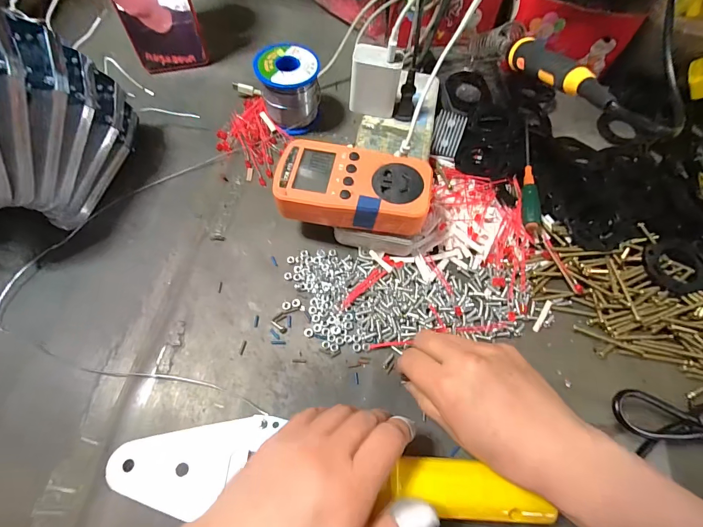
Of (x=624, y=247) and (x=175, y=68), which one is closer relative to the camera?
(x=624, y=247)

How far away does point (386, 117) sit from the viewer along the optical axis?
0.37 m

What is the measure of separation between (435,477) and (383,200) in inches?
7.67

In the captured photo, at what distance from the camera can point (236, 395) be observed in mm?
269

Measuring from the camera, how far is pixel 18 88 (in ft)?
0.82

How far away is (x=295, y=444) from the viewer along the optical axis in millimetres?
196

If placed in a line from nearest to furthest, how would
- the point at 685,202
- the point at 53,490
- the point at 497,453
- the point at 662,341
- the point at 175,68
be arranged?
the point at 497,453 → the point at 53,490 → the point at 662,341 → the point at 685,202 → the point at 175,68

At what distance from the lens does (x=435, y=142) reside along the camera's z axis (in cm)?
38.1

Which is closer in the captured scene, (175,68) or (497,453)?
(497,453)

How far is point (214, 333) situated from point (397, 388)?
157 millimetres

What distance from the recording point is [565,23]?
1.315 feet

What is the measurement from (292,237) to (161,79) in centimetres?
27.7

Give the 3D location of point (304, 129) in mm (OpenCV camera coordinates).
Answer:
(-53, -151, 394)

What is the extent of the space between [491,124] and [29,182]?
436 mm

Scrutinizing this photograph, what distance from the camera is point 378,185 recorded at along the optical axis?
0.933ft

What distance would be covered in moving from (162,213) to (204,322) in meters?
0.12

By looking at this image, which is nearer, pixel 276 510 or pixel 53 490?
pixel 276 510

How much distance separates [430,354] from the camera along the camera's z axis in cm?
23.6

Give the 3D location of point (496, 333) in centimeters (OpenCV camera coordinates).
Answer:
(12.5, 6.1, 30.1)

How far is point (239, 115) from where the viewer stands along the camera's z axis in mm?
386

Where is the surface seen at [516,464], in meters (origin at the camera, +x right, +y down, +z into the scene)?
(0.091, 0.111, 0.193)

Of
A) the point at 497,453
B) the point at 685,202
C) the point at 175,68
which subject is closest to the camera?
the point at 497,453

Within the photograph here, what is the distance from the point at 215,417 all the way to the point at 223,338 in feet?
0.20
